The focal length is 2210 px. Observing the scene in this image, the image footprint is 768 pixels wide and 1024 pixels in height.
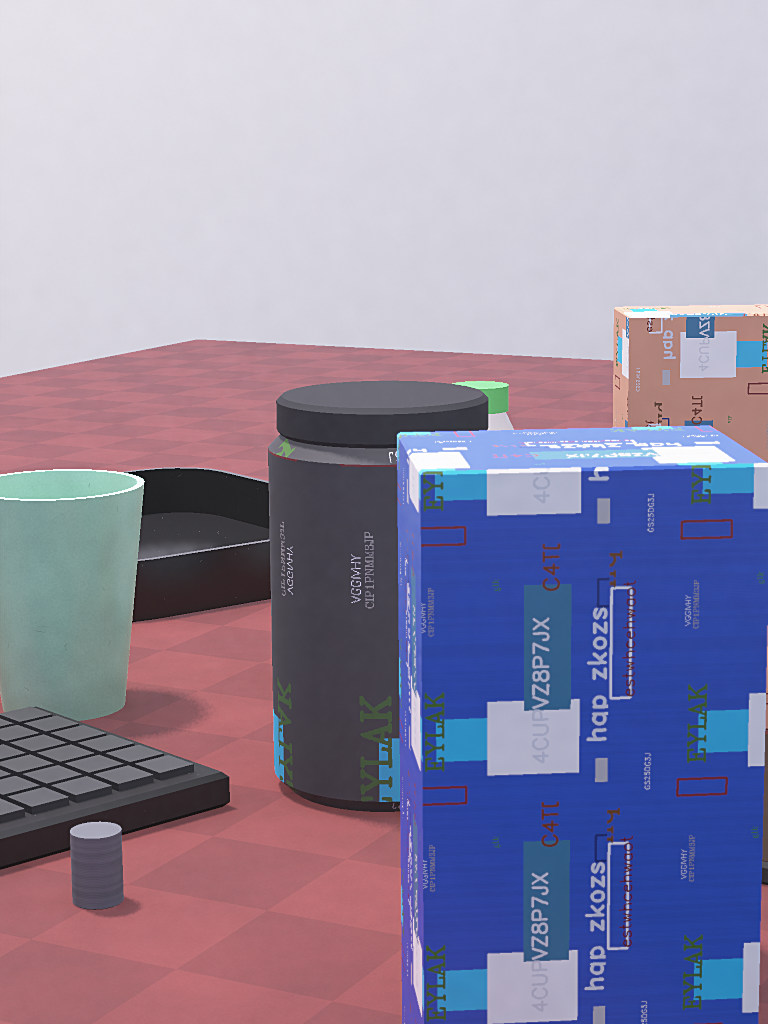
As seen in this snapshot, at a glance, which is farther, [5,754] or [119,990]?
[5,754]

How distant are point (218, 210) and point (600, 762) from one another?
3355 millimetres

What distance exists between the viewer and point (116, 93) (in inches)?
147.01

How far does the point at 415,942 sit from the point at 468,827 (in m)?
0.05

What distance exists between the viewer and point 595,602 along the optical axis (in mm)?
551

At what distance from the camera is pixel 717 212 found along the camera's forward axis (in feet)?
14.00

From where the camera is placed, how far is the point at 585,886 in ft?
1.85

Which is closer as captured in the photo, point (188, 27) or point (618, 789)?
point (618, 789)

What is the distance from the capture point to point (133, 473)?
1.40m

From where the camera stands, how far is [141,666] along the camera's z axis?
1.05 m

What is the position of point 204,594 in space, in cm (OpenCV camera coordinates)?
(-9.4, 4.3, 115.8)

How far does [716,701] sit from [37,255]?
10.730ft

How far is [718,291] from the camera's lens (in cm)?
429.9

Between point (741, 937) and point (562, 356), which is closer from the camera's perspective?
point (741, 937)

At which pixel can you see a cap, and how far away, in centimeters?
[96, 865], 73.4 centimeters

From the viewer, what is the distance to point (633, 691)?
21.92 inches

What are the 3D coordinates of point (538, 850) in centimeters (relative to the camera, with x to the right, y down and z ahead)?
(3.9, 8.6, 56.2)

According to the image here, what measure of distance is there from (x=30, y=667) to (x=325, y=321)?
304.1cm
